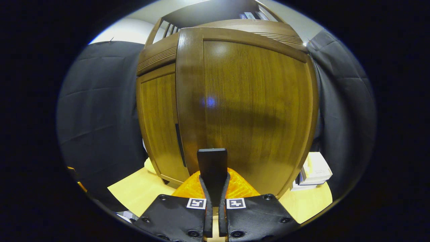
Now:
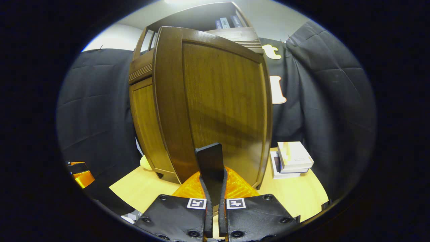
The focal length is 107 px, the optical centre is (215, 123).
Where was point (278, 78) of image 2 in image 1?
hidden
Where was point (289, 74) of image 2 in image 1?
hidden
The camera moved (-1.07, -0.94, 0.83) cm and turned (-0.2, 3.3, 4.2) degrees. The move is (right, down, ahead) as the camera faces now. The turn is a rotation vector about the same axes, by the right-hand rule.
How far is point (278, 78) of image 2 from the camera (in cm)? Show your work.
Match in image 1: hidden, so can't triangulate
Estimated depth ≈ 65.6 cm
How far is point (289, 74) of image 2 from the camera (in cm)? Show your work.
Match in image 1: hidden, so can't triangulate
Estimated depth ≈ 63.4 cm
